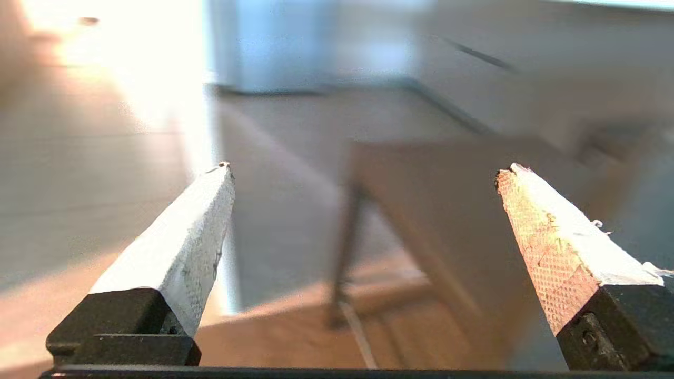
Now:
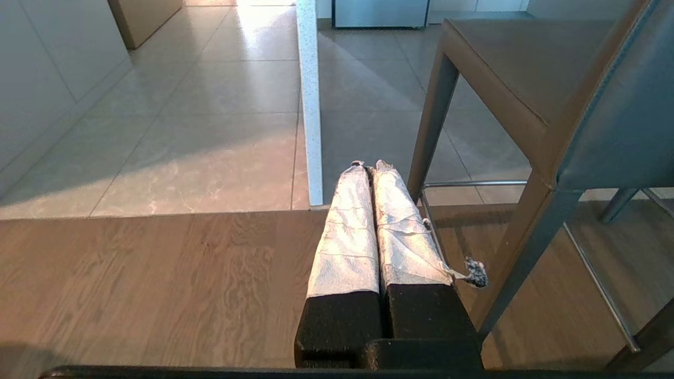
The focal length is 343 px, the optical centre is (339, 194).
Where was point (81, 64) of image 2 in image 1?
out of view
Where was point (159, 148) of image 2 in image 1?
[16, 259]
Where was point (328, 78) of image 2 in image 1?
[232, 152]
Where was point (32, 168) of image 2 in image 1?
out of view
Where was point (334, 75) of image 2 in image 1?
[239, 147]
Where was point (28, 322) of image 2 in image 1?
out of view
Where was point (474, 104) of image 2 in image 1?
hidden
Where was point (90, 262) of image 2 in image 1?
out of view
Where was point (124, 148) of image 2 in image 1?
out of view
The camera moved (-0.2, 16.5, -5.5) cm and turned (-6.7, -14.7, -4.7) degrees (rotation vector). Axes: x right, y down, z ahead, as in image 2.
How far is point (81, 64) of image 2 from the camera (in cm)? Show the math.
In image 1: out of view, so can't triangulate
Estimated depth ≈ 136.3 cm
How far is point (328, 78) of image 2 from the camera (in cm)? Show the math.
In image 1: (232, 152)
Lens distortion: small
Without the rotation = (232, 152) rotated by (6.7, 14.7, 4.7) degrees = (327, 108)
Parallax in y = 108 − 78 = 30 px
Pixels from centre = 108 − 194 = -86 px
Depth = (focal length × move down − pixels from centre × move ahead) ÷ parallax = (343 × 16.5 − (-86) × (-5.5)) ÷ 30 = (5659.5 − 473) ÷ 30 = 5186.5 ÷ 30 = 172.9 cm
